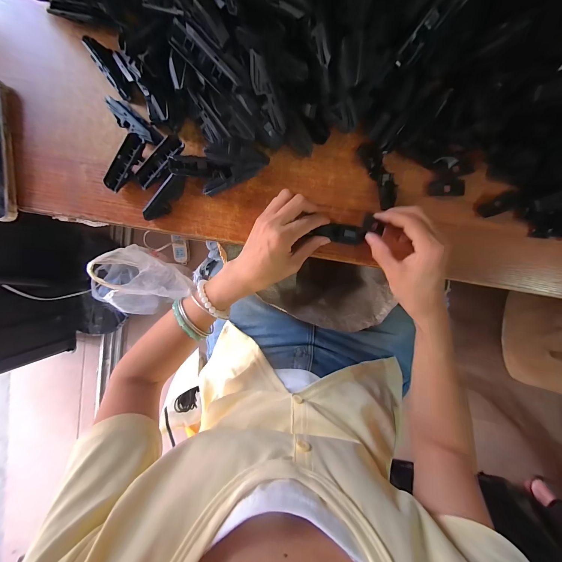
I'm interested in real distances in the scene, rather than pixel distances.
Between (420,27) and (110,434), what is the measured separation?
47.8 centimetres

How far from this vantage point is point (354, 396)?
360 millimetres

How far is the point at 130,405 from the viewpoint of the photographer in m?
0.30

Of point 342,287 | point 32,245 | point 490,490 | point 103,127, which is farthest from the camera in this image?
point 490,490

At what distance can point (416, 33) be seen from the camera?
0.24m

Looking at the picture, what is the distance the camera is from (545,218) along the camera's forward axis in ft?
0.94

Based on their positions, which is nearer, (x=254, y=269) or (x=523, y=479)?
(x=254, y=269)

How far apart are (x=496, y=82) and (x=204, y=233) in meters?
0.35

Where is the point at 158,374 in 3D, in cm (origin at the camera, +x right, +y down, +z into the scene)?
(-15.5, 11.8, 32.3)

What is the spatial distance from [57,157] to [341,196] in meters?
0.37

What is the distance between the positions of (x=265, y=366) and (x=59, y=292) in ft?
3.04

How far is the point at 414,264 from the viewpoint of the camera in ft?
0.85

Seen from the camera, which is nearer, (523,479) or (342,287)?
(342,287)

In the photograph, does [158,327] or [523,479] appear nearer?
[158,327]

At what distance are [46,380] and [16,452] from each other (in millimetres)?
361

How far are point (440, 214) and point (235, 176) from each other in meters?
0.25

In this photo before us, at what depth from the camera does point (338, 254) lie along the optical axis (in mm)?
316

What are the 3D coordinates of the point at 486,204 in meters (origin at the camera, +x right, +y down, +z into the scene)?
(0.241, -0.090, 0.300)

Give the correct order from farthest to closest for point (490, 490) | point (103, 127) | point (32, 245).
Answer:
1. point (490, 490)
2. point (32, 245)
3. point (103, 127)

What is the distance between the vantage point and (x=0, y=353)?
2.456 feet

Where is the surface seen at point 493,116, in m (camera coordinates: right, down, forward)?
(0.224, -0.173, 0.270)

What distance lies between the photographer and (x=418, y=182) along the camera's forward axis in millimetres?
303

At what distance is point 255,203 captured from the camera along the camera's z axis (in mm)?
321
